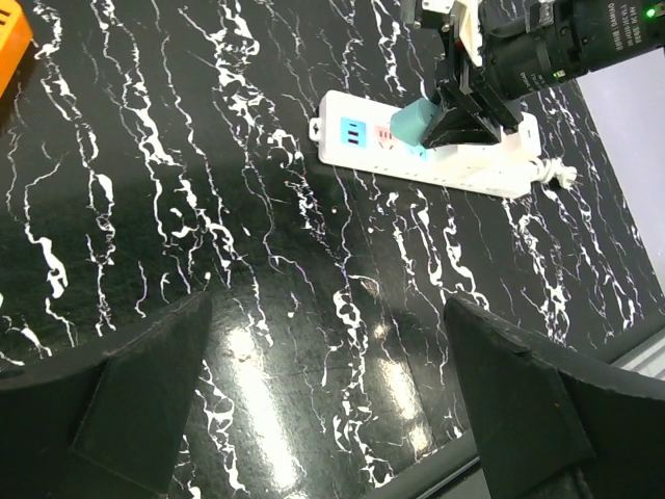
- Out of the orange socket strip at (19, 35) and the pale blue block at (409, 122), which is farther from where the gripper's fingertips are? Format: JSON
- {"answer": "orange socket strip"}
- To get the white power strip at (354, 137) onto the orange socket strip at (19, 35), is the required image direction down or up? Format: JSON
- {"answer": "up"}
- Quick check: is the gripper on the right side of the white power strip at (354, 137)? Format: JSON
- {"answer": false}
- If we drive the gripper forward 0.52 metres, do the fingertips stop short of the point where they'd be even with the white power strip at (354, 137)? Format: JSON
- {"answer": false}
